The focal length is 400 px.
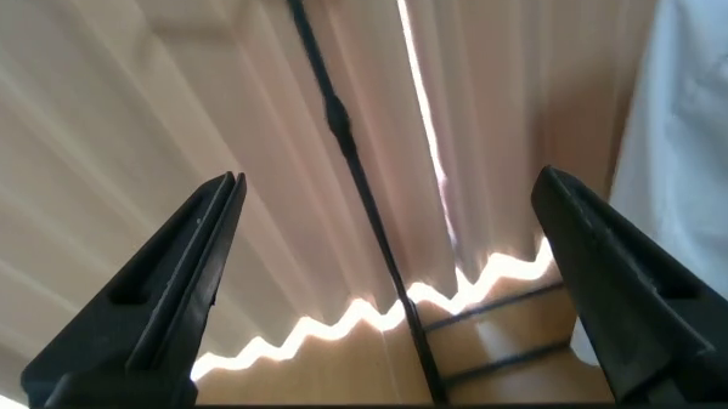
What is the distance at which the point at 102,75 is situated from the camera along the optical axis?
0.644 metres

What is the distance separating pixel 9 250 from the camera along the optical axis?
834 mm

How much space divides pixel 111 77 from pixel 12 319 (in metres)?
0.770

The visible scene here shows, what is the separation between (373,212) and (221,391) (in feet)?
3.060

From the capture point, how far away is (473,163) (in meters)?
0.895

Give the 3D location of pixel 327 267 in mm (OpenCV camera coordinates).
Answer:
(-100, 171, 1082)

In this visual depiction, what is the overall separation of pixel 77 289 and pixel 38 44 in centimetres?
62.4

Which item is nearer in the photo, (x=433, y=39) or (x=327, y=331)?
(x=433, y=39)

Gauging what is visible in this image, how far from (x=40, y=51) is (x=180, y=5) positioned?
0.744 ft

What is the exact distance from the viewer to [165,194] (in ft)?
2.672

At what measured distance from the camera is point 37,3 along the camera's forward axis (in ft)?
1.815

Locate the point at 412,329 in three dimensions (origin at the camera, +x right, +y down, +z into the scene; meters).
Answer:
(0.131, 0.339, 1.076)

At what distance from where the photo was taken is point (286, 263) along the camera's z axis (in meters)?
1.025

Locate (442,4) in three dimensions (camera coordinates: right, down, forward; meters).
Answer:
(0.133, -0.340, 0.661)

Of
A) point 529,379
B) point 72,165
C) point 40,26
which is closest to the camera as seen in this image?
point 40,26

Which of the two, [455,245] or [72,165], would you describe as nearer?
[72,165]

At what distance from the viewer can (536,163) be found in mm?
950

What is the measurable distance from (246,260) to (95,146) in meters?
0.440

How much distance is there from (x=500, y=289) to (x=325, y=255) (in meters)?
0.554

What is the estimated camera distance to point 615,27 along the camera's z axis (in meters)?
0.762

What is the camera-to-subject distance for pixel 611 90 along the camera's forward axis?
855 mm

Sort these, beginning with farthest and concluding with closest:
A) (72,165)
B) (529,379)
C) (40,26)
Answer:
1. (529,379)
2. (72,165)
3. (40,26)
